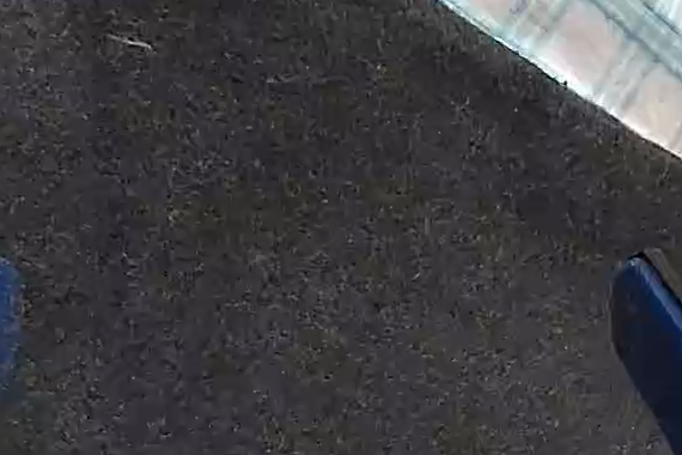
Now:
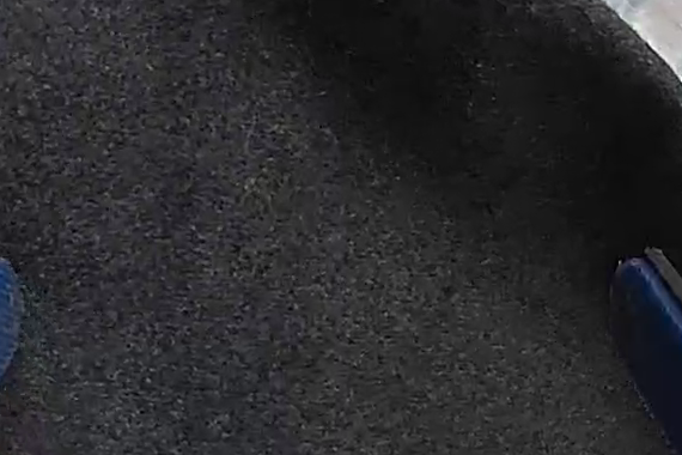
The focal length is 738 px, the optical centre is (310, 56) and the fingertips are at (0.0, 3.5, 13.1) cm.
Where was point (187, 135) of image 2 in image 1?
[118, 174]
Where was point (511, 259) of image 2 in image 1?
[440, 273]
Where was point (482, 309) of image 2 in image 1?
[412, 321]
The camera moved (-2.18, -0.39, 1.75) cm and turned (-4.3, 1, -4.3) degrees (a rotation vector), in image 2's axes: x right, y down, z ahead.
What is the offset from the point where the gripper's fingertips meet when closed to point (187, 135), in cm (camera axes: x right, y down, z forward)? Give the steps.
Match in image 1: (118, 174)
Lens distortion: too large to triangulate
Depth ≈ 11.9 cm
Right of the camera = (x - centre x) * depth / focal length = (187 - 310) * 11.9 / 738 = -2.0 cm
Down from the camera = (y - centre y) * depth / focal length = (135 - 56) * 11.9 / 738 = 1.3 cm
Offset = (right, down, depth) - fingertips = (-2.0, 1.3, 11.9) - (0.0, 3.5, 13.1) = (-2.0, -2.2, -1.2) cm
Between the fingers? no
